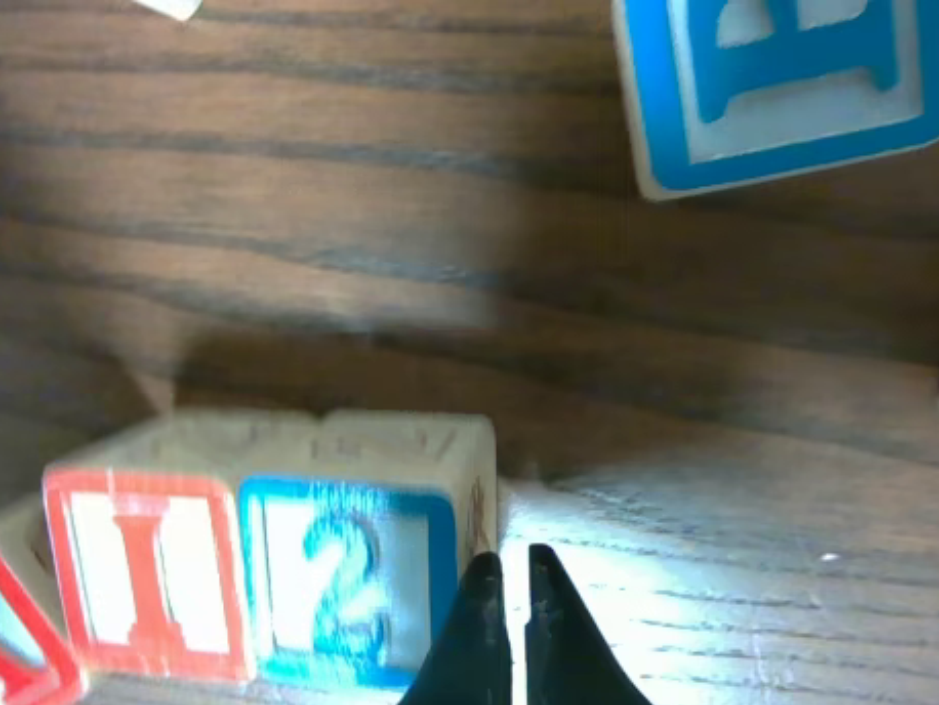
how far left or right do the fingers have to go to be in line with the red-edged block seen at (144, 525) 4.7 centimetres to the left
